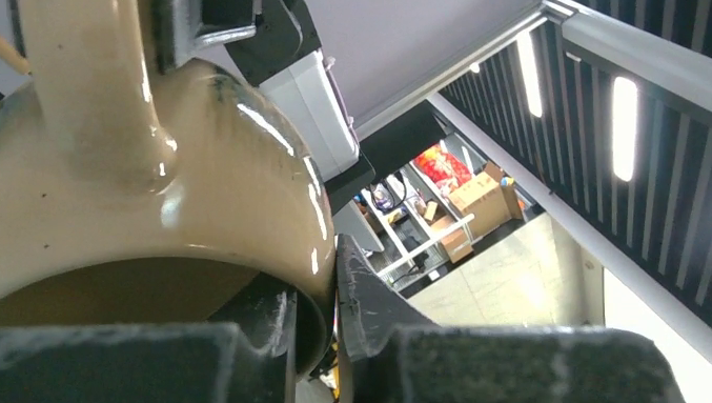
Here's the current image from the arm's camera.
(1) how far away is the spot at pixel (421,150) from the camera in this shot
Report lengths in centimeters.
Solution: 100.0
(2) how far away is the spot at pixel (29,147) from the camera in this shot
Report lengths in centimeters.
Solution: 8.2
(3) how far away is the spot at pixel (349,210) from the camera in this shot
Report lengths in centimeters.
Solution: 106.2
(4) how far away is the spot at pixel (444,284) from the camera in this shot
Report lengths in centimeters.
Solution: 416.4
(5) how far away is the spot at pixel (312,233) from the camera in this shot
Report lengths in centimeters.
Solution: 10.3
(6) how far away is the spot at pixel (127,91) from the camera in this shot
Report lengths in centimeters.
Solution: 7.0
